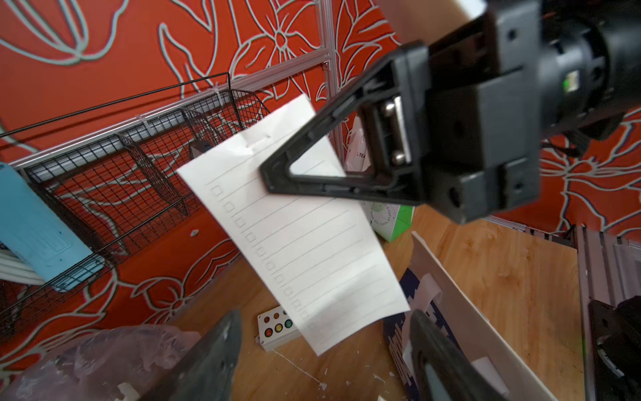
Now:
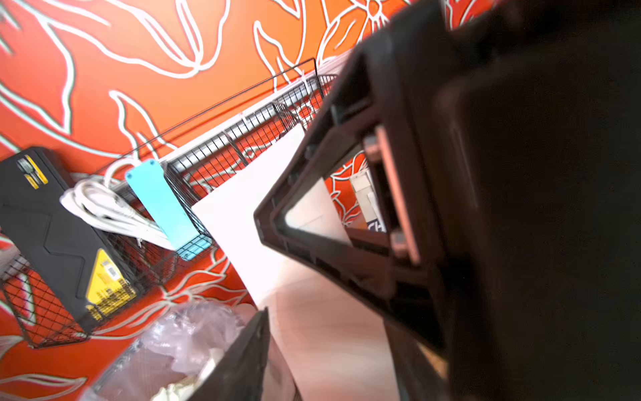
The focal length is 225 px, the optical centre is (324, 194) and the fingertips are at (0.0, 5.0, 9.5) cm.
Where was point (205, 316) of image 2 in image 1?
[113, 346]
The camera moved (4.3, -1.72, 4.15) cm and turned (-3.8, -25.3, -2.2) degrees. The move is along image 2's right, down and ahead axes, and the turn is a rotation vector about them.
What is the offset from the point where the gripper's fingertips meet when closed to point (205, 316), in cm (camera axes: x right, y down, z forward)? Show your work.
Same point in image 1: (113, 346)
Lens distortion: small
With the camera's turn undone = (113, 346) rotated by (3.8, 25.3, 2.2) degrees = (252, 289)
Disparity in x = 252 - 205 = 47 px
Pixels from centre = 252 - 324 = -72 px
Depth = (focal length * move right - pixels from centre * move ahead) / disparity = (225 * 4.3 - (-72) * 4.15) / 47 = (967.5 - (-298.8)) / 47 = 1266.3 / 47 = 26.9 cm
Right of the camera ~ -14.2 cm
Down from the camera ~ 13.7 cm
Offset = (right, down, depth) - fingertips = (-14.2, 13.7, 26.9) - (0.0, 5.0, 9.5) = (-14.2, 8.7, 17.4) cm
Would closing now pinch that exact spot? no
